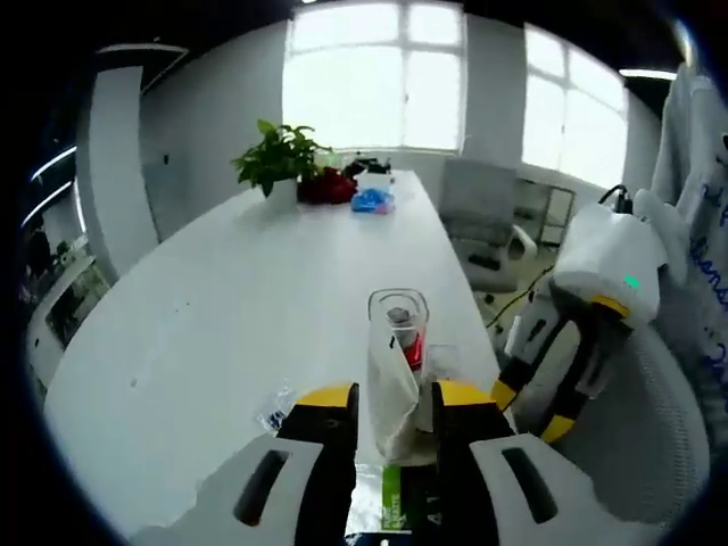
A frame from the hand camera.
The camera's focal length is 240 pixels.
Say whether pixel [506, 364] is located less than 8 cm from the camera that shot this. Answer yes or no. No.
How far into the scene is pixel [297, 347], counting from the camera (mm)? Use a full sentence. The depth of pixel [297, 347] is 325 mm.
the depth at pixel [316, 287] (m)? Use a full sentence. In this image, the depth of pixel [316, 287] is roughly 0.448 m.
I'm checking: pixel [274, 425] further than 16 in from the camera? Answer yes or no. No.
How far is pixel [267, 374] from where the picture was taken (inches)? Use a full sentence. Pixel [267, 374] sits 11.0 in from the camera.
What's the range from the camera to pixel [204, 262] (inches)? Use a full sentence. In this image, the depth of pixel [204, 262] is roughly 21.1 in.
